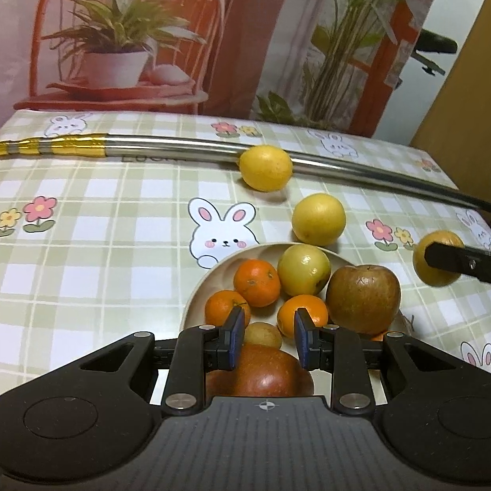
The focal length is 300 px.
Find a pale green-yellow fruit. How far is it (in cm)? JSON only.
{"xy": [303, 270], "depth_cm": 23.0}
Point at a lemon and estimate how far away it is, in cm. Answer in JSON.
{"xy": [318, 219], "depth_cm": 27.7}
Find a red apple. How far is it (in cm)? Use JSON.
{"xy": [259, 373], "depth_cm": 15.3}
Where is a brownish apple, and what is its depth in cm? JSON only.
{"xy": [363, 300], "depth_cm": 21.2}
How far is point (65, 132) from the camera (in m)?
0.333
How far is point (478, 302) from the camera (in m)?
0.326
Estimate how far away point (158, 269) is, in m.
0.244
